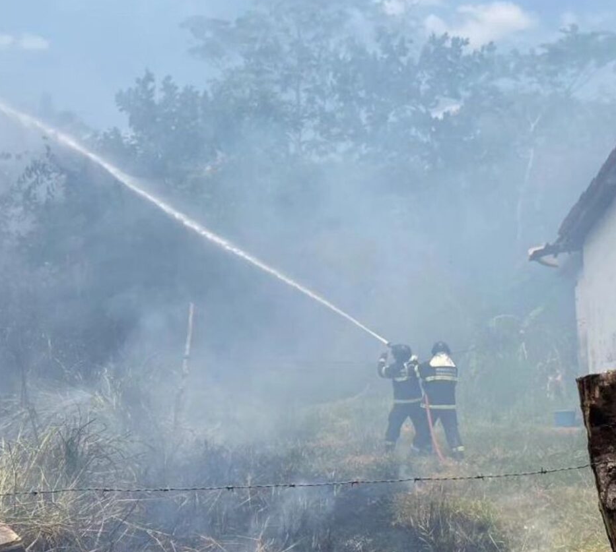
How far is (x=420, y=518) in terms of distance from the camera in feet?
20.1

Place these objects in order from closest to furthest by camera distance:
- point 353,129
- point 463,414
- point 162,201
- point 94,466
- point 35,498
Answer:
point 35,498
point 94,466
point 463,414
point 162,201
point 353,129

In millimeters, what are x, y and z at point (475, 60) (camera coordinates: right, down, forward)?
(5402, -6985, 23241)

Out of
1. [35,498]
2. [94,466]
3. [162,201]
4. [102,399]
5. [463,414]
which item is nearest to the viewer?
[35,498]

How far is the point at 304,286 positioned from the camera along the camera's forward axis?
17392 mm

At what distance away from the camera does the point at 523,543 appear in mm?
5735

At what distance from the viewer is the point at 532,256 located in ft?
40.7

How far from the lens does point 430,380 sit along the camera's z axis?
9539 mm

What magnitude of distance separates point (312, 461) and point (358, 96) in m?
15.8

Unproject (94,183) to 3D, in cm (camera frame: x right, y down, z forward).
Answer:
(-450, -196, 1507)

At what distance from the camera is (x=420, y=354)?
1716cm

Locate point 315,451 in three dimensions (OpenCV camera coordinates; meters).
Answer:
(0.10, 2.24, 9.19)

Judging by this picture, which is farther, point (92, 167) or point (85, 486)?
point (92, 167)

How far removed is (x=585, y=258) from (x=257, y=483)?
24.3ft

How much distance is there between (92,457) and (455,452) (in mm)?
4857

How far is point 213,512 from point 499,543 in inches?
93.3

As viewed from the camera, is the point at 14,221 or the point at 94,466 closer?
the point at 94,466

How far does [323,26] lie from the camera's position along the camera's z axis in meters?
23.3

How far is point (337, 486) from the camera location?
715 cm

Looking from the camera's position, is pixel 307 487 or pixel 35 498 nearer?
pixel 35 498

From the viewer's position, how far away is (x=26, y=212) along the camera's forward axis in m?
15.0

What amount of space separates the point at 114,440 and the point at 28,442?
2.51 ft

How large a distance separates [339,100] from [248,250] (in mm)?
7312
